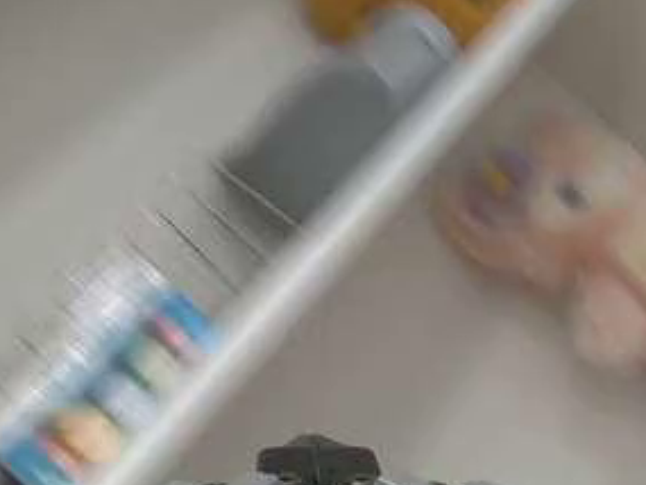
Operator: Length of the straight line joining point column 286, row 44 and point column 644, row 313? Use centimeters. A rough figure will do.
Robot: 34 centimeters
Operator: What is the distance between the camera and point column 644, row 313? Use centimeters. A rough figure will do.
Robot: 62 centimeters
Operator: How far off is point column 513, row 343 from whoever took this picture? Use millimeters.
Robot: 688 millimeters
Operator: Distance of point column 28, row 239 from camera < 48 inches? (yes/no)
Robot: Yes
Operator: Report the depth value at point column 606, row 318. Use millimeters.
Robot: 632 millimeters
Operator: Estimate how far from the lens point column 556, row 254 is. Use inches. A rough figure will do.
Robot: 26 inches
